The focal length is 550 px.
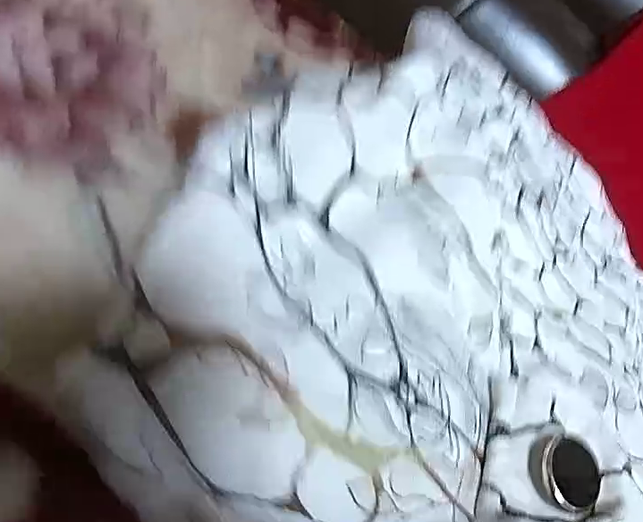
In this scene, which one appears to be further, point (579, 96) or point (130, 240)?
point (579, 96)

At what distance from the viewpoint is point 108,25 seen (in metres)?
0.257

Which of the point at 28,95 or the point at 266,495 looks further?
the point at 28,95

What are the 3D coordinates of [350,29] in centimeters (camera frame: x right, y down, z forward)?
(1.5, -20.7, 45.6)

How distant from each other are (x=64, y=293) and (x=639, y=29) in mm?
532

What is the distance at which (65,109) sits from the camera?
20.9 centimetres

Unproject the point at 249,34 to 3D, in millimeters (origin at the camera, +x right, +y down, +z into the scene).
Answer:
(-53, -152, 342)

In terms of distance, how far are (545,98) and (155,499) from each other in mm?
469

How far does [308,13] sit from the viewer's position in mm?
428

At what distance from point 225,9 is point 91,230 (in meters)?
0.228

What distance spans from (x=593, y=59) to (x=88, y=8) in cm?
43.4

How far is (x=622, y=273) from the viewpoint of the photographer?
31.6 centimetres

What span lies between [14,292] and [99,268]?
3.1cm

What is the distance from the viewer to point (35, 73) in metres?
0.209

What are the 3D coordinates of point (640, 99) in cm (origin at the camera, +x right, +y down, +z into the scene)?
(29.4, -17.7, 45.5)

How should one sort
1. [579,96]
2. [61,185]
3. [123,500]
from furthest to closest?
[579,96], [61,185], [123,500]

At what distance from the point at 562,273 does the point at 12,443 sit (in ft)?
0.796

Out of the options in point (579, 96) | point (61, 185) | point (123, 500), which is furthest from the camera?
point (579, 96)

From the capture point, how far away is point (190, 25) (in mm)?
307

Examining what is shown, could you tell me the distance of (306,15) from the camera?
42.0 centimetres

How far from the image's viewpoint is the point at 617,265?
12.49 inches

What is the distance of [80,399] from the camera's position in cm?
14.0

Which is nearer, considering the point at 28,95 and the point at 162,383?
the point at 162,383
